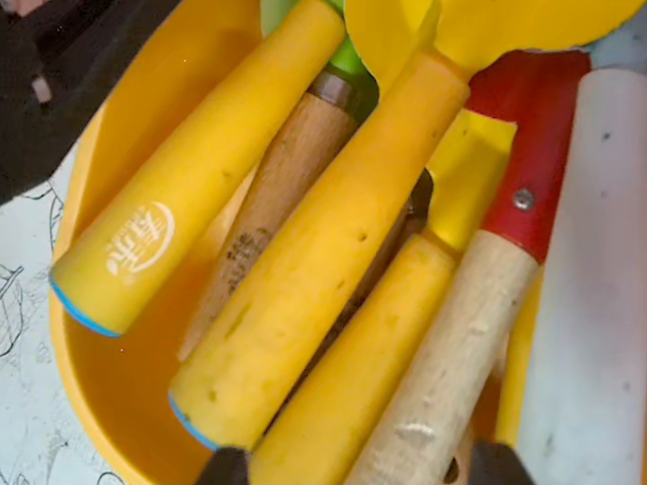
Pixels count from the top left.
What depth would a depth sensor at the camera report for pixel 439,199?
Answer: From the look of it, pixel 439,199 is 16.4 cm from the camera.
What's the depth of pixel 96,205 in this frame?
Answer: Measured from the camera, pixel 96,205 is 19.5 cm away.
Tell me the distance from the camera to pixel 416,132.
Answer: The range from the camera to pixel 416,132 is 15.7 cm.
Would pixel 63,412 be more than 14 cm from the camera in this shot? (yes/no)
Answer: Yes.
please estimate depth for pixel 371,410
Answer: From the look of it, pixel 371,410 is 14.5 cm from the camera.
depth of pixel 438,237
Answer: The camera's distance to pixel 438,237 comes out to 16.1 cm.
